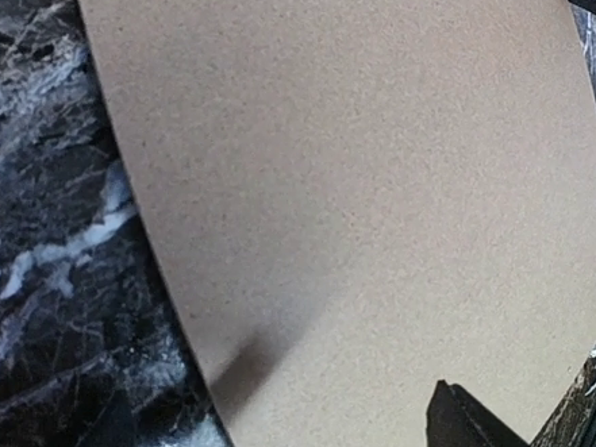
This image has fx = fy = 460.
Query: vertical distance from gripper axis to the brown board at pixel <334, 43> (end-effector frame)?
A: 2.6 in down B: 2.6 in up
Result: B
Query: How big is the sideways gap from the hand to the brown board at pixel <334, 43>, and which way?
Result: 0.7 in to the right
